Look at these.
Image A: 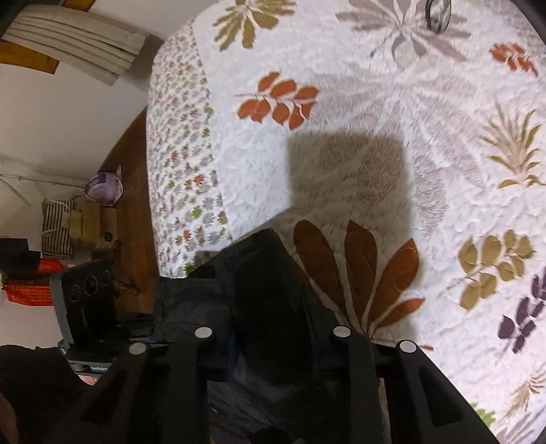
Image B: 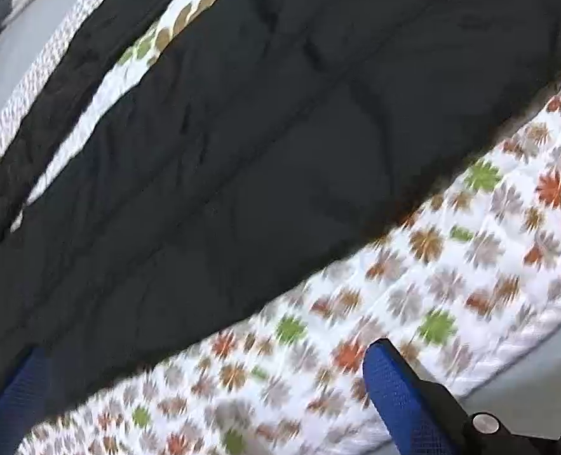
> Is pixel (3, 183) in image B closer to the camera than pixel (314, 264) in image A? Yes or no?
no
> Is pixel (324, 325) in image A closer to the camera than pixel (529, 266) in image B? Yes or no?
yes
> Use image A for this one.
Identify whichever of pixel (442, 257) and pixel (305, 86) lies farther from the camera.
pixel (305, 86)
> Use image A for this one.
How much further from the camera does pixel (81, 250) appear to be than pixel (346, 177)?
0.912 m
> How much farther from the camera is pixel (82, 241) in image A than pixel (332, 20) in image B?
0.838 m
